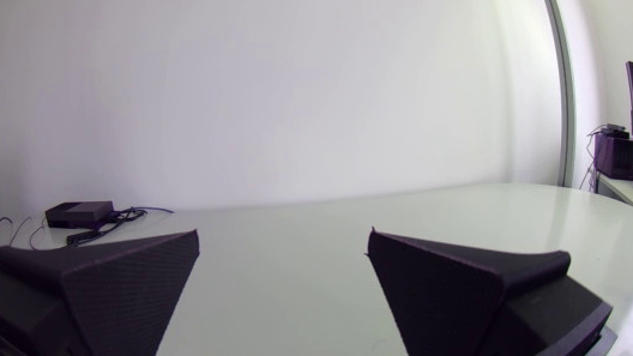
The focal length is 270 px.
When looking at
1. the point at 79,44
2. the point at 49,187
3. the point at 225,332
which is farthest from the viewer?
the point at 49,187

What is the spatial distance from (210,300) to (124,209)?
1.956 feet

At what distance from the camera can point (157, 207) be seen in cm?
73.9

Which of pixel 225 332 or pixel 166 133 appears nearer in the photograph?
pixel 225 332

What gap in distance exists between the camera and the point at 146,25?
0.61 m

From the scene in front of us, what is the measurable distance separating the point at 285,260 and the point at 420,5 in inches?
34.48

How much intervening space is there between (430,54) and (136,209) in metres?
1.07

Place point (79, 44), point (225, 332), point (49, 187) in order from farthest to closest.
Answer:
1. point (49, 187)
2. point (79, 44)
3. point (225, 332)

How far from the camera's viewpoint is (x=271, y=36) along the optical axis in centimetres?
68.9

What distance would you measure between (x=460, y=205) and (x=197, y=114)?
793mm

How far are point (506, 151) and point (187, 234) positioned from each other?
1170 millimetres

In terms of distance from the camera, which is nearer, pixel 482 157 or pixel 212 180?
pixel 212 180

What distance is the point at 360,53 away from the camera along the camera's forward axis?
74.3cm

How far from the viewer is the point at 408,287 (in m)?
0.08

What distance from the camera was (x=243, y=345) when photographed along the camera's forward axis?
0.888 feet

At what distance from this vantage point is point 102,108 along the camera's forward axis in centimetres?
63.5

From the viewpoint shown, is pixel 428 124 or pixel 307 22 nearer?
pixel 307 22

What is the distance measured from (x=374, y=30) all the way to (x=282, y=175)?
526mm

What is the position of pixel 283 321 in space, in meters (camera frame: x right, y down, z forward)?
(-0.038, 0.188, 0.319)

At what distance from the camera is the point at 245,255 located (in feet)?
1.63

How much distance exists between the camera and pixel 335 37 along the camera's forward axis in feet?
2.36

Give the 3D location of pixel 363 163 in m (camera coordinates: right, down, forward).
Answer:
(0.143, -0.042, 0.814)

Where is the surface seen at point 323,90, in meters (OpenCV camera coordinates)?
(0.022, -0.247, 0.748)
